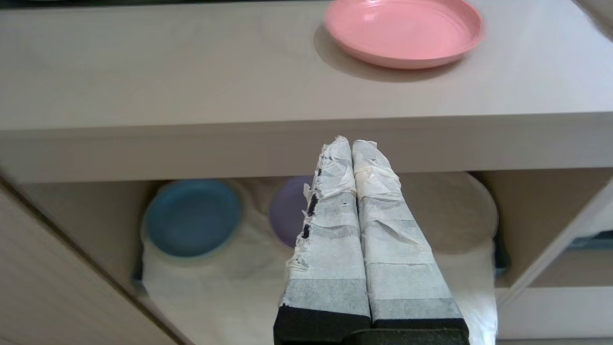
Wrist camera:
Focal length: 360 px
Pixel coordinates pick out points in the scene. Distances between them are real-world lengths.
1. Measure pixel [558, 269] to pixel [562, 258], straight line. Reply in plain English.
Straight line: 0.033 m.
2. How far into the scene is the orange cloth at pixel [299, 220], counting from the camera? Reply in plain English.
I don't see an orange cloth.
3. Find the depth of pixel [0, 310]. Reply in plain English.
0.741 m, roughly.
